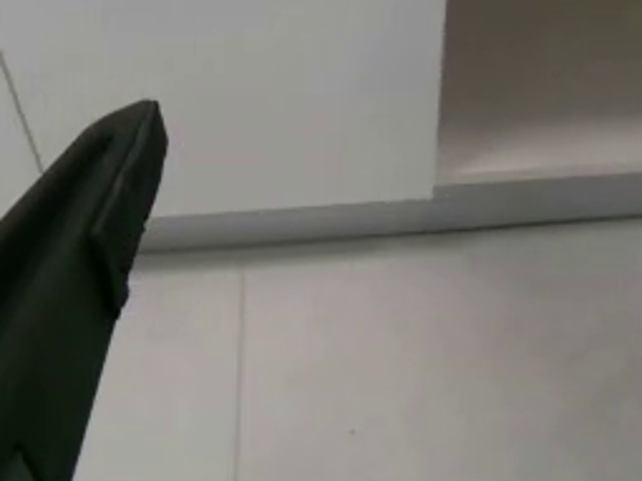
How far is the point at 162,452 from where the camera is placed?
78.5cm

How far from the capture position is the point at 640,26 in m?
0.943

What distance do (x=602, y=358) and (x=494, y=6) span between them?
1.449 feet

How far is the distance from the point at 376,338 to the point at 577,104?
0.336 m

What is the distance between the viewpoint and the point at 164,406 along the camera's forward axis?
2.673 feet

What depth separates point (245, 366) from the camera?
83.6 cm

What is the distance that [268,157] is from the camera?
79.3 centimetres

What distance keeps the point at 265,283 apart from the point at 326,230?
0.086 m

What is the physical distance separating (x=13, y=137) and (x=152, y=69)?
5.96 inches

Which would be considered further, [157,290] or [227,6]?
[157,290]

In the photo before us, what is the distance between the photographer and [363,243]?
91.5 centimetres

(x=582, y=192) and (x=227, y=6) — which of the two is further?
(x=582, y=192)

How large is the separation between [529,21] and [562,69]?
86mm

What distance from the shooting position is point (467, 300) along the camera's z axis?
34.13 inches

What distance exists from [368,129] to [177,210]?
0.667 ft

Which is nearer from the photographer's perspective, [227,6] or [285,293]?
[227,6]

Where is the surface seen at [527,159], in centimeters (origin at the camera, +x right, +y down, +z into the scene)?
(21.4, -8.3, 83.1)

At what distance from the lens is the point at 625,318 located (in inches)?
33.19

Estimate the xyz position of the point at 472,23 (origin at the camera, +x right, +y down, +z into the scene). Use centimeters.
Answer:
(18.1, -25.8, 95.8)

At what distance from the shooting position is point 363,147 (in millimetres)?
792

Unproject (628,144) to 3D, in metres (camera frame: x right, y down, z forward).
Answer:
(0.325, -0.100, 0.836)
